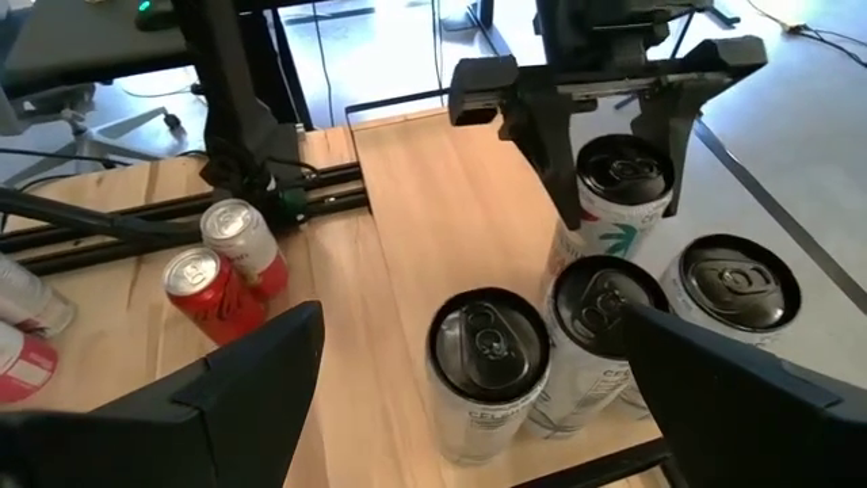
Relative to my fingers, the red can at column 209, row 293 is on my left.
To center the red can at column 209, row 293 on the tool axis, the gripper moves 0.238 m to the left and 0.139 m down.
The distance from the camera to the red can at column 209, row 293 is 0.423 m.
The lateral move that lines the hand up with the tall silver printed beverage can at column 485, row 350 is 0.008 m to the right.
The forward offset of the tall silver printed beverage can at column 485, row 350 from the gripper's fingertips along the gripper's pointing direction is 0.066 m.
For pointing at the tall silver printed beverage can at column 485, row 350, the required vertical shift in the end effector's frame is down.
